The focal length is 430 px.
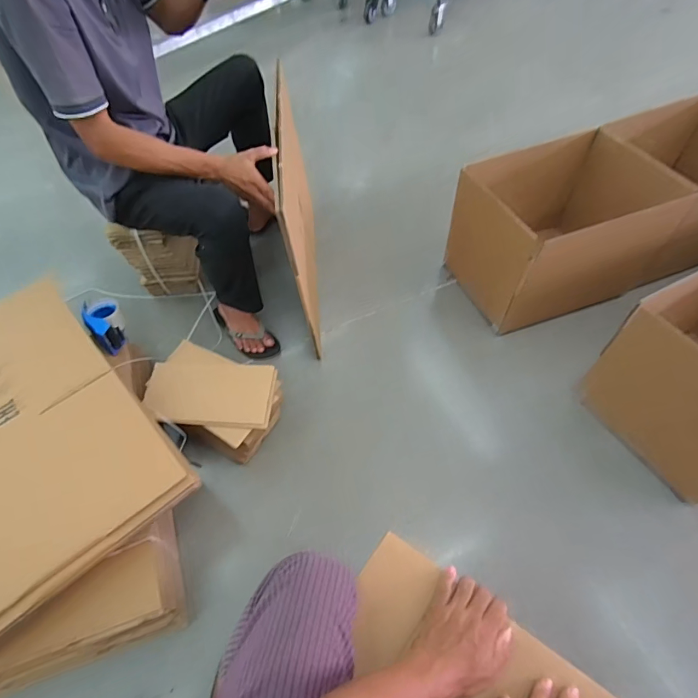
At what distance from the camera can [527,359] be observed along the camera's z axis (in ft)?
3.824

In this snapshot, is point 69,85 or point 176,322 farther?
point 176,322

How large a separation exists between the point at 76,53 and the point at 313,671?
1.008 m

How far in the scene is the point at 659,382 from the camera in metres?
0.877

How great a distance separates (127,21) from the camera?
893 mm

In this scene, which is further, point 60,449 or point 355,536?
point 355,536

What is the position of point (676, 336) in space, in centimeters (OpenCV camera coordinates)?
(55.8, -1.6, 81.3)

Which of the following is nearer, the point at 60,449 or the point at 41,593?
the point at 41,593

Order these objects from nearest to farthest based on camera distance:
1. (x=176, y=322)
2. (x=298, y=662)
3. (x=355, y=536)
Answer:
(x=298, y=662), (x=355, y=536), (x=176, y=322)

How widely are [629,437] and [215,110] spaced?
126.1cm

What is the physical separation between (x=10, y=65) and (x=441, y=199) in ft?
4.994

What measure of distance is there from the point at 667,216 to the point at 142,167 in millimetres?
1140

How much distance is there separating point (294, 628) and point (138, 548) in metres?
0.452

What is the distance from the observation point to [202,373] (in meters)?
0.990

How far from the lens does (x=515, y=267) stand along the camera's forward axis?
1061mm

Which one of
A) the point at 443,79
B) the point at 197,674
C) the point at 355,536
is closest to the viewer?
the point at 197,674

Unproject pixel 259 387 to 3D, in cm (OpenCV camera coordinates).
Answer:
(-20.5, 9.0, 95.6)

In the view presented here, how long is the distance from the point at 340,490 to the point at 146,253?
31.20 inches

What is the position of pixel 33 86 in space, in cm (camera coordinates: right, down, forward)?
(-57.6, -47.4, 77.0)

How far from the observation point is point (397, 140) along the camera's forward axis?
1.910 metres

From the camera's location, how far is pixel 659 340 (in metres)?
0.845

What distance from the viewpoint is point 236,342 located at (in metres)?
1.145

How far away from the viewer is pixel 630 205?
1186mm
